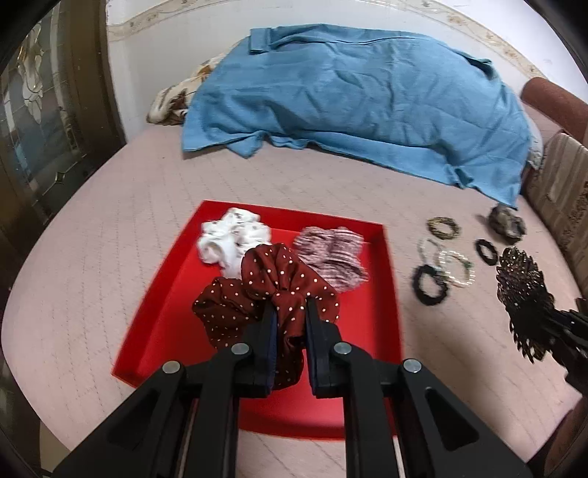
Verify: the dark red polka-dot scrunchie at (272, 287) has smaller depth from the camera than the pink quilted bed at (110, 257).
Yes
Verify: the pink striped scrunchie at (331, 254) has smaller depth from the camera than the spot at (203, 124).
Yes
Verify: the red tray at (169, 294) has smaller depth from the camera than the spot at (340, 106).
Yes
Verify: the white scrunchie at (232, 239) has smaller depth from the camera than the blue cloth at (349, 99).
Yes
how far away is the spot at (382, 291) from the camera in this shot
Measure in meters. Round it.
Around 0.22 m
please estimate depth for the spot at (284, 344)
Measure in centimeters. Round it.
Around 10 cm
